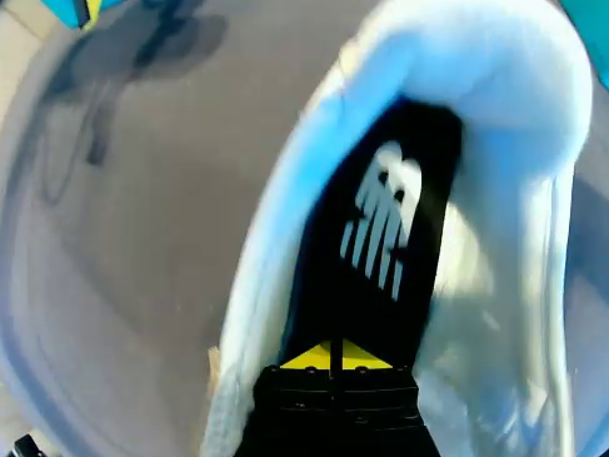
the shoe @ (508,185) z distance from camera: 12.7 cm
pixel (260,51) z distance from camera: 14.8 cm
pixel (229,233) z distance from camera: 14.0 cm
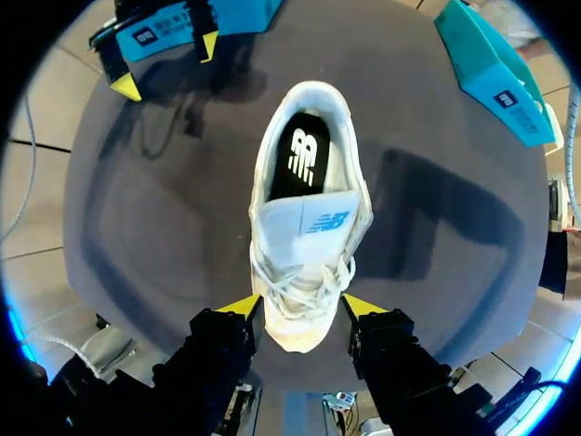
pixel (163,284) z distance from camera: 25.8 cm
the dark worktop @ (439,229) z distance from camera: 23.8 cm
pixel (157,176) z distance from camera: 25.2 cm
